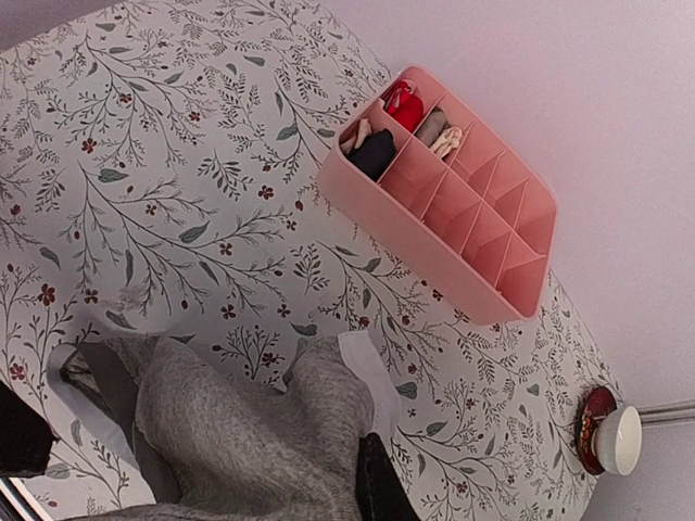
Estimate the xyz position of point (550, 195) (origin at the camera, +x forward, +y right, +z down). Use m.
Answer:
(0.492, 0.300, -0.092)

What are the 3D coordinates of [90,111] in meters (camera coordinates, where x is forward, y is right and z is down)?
(0.324, -0.292, -0.165)

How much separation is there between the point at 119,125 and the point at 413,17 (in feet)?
1.43

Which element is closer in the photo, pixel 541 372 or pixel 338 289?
pixel 338 289

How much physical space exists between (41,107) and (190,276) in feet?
0.92

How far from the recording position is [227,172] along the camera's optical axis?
0.38 metres

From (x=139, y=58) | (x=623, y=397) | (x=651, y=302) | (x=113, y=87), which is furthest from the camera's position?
(x=623, y=397)

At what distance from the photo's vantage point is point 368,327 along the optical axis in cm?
38.9

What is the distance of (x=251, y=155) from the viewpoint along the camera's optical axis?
39.5 centimetres

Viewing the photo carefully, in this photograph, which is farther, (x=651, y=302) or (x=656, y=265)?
(x=651, y=302)

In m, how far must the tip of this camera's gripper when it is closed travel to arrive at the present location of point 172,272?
0.28

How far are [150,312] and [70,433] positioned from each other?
0.452 ft

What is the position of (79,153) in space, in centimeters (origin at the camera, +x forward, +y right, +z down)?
(30.7, -28.4, -10.9)

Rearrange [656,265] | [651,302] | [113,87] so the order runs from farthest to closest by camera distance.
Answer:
[651,302]
[656,265]
[113,87]

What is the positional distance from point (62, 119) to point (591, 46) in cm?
63.3

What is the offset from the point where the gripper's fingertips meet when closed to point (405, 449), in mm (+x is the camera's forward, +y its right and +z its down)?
(266, 59, 155)

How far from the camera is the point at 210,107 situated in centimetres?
39.2

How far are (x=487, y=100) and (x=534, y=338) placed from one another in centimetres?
36.2

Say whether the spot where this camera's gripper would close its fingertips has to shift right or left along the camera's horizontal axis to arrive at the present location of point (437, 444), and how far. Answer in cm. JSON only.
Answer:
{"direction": "right", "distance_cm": 9.9}

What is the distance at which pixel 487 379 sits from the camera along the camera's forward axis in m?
0.44

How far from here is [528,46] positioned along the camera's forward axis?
39.8 centimetres

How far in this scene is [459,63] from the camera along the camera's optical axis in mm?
479

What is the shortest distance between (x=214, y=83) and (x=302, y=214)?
0.681 feet

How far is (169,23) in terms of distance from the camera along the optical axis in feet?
1.33

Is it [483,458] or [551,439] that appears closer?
[483,458]

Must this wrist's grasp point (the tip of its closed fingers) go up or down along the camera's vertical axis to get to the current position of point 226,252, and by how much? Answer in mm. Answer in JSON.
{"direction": "up", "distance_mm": 57}

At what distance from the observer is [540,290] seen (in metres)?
0.41
